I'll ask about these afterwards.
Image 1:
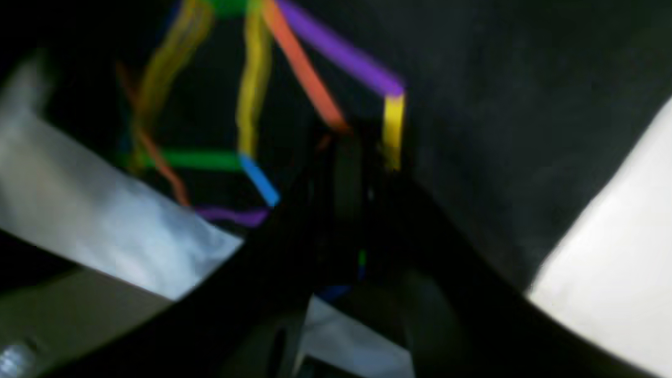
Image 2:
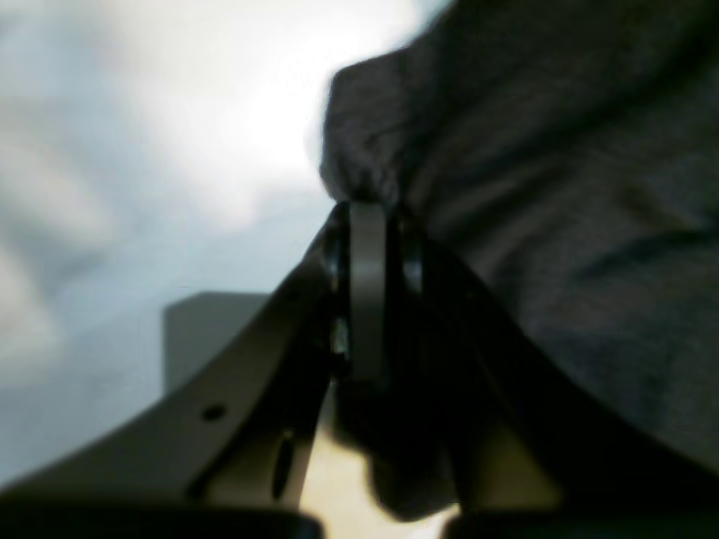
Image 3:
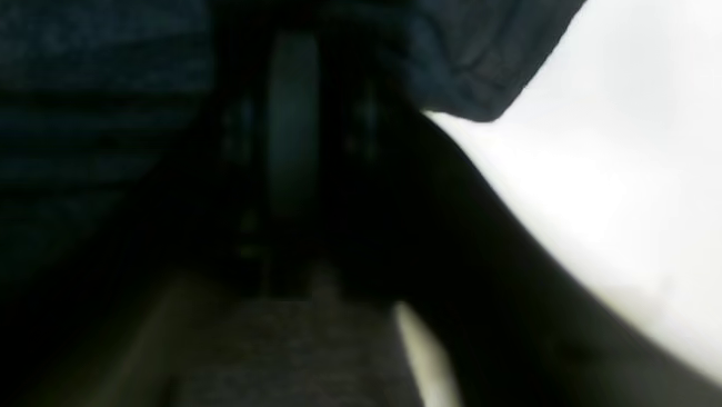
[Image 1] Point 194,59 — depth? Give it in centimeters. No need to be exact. 15 cm
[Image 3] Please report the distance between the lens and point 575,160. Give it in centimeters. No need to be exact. 14 cm
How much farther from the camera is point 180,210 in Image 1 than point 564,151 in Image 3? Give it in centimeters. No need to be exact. 4 cm
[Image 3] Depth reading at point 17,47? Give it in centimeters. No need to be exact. 10 cm
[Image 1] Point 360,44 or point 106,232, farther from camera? point 106,232
